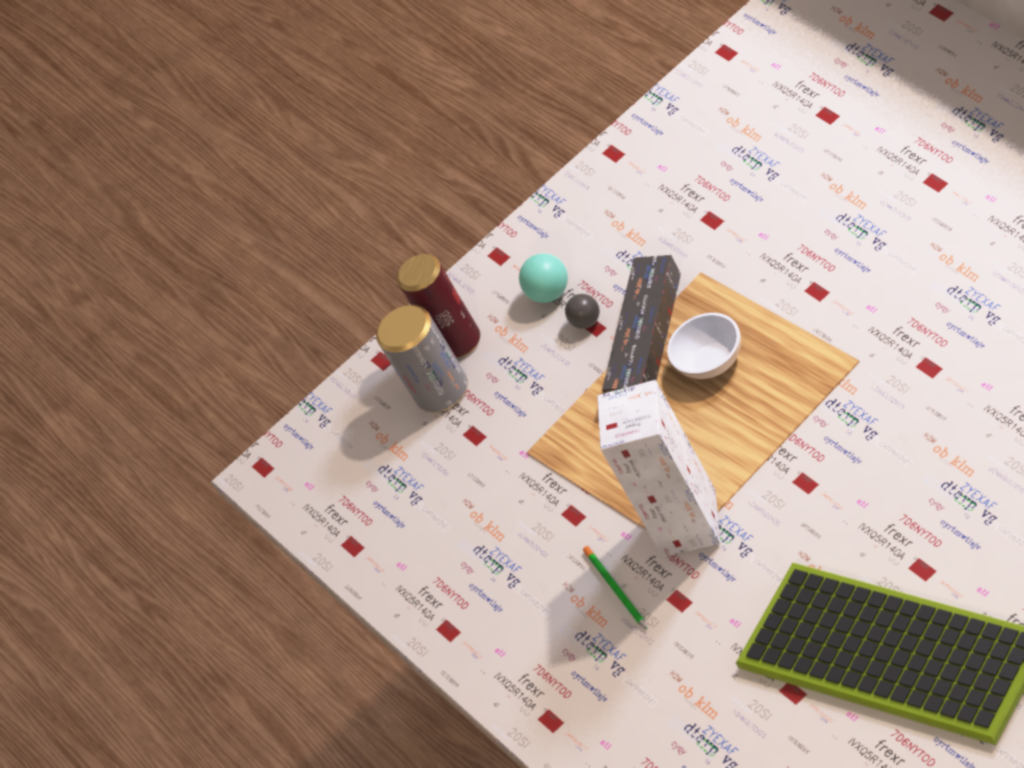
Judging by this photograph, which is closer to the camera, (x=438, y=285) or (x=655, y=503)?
(x=655, y=503)

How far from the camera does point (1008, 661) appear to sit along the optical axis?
11.051ft

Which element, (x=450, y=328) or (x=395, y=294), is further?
(x=395, y=294)

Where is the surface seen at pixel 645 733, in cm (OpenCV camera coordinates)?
(13.7, 35.9, 349.5)

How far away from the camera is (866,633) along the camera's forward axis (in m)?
3.452

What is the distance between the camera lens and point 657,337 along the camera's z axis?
378.9 cm

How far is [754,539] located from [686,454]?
0.122 metres

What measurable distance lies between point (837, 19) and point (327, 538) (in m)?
0.872

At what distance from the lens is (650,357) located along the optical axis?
376.6cm

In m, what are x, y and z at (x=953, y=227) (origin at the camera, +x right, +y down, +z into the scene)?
(0.488, -0.173, 3.763)

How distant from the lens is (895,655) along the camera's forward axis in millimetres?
3420

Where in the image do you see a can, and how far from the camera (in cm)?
[422,358], 380.3 cm

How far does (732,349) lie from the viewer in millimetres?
3759

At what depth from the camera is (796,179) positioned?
3.894 metres

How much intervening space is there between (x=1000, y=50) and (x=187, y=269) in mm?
1723

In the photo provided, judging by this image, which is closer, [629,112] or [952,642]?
[952,642]

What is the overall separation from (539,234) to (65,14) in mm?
1971

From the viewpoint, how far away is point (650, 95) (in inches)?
160.07
